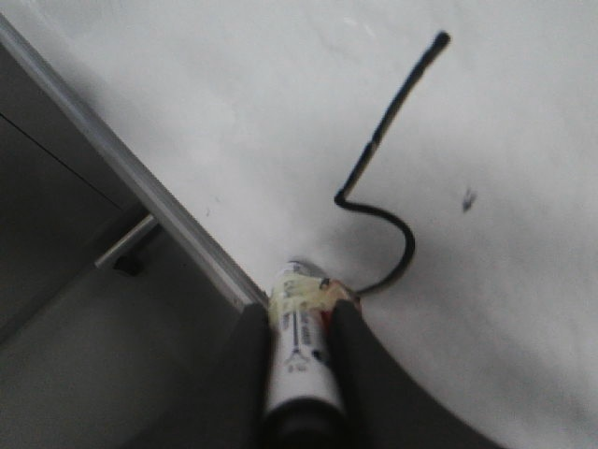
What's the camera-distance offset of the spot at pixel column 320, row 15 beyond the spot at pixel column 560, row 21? 4.5 cm.
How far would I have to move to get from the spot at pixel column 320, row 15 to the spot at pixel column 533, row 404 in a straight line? 14.9 cm.
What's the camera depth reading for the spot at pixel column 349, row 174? 17.3 cm.
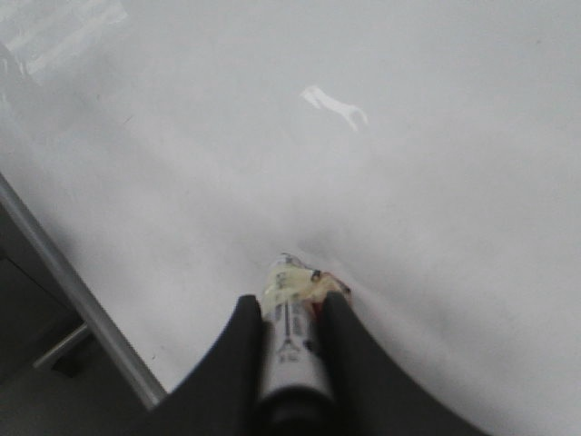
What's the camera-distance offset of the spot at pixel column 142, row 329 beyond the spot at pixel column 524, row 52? 13.9 cm.
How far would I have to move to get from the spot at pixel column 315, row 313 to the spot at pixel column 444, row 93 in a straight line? 10.7 cm.
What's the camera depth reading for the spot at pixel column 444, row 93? 17.0 cm.
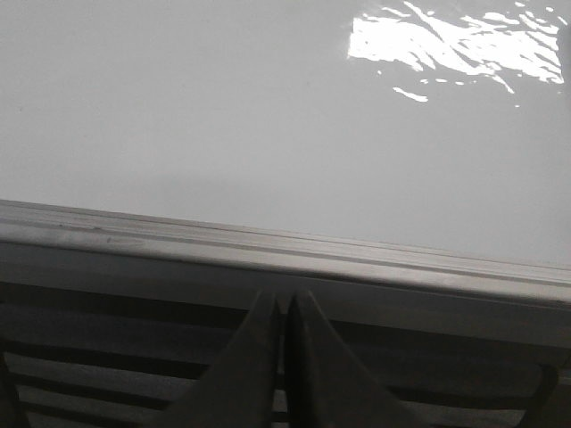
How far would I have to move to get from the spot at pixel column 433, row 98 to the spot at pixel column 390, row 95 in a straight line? 2.1 cm.
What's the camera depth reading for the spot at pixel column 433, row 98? 21.9 cm.
